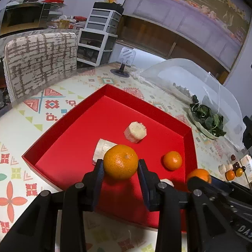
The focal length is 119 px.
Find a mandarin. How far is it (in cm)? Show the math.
Location: (121, 161)
Endpoints: (119, 179), (122, 144)
Span in the image = √((122 - 119)² + (179 - 144)²) = 35 px
Real span ≈ 3.3 cm
Depth = focal length × real span / span in the image = 119 × 3.3 / 35 = 11.2 cm
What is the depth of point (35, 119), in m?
0.173
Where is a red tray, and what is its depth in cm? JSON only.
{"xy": [75, 124], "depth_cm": 19.2}
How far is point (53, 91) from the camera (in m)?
0.240
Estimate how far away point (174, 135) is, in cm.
27.0
